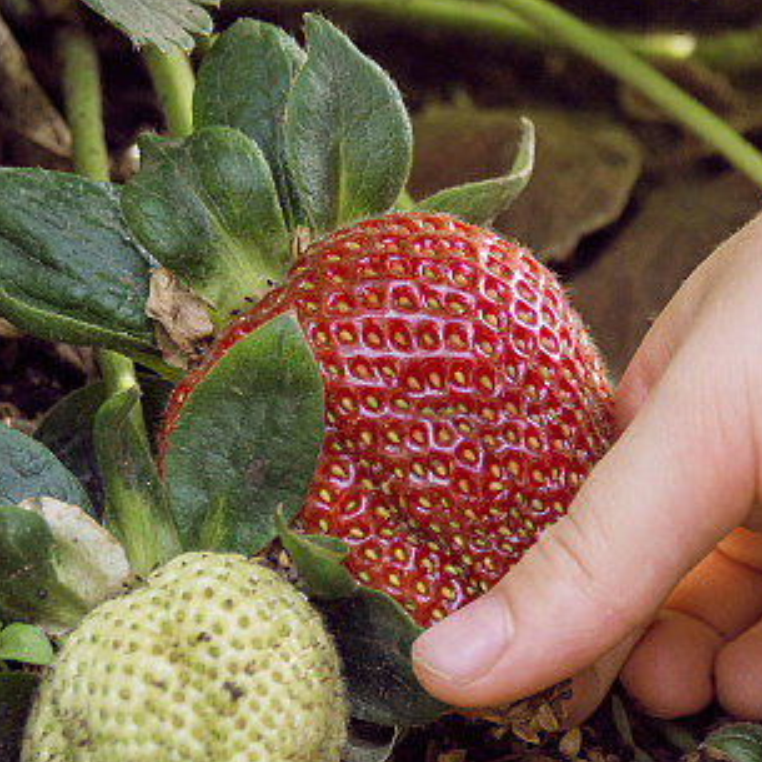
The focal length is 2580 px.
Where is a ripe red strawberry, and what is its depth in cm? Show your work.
Location: (435, 403)
Opposite edges: (390, 213), (480, 588)
Apparent size = sqrt((480 - 390)^2 + (588 - 213)^2) = 386 px
Real size: about 3.9 cm
Depth = focal length * real size / apparent size = 2580 * 3.9 / 386 = 26.1 cm
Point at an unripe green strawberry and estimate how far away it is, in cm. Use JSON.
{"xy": [186, 733], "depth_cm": 23.6}
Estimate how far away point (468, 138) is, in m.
0.367
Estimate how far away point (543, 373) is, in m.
0.269
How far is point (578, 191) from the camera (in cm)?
37.3
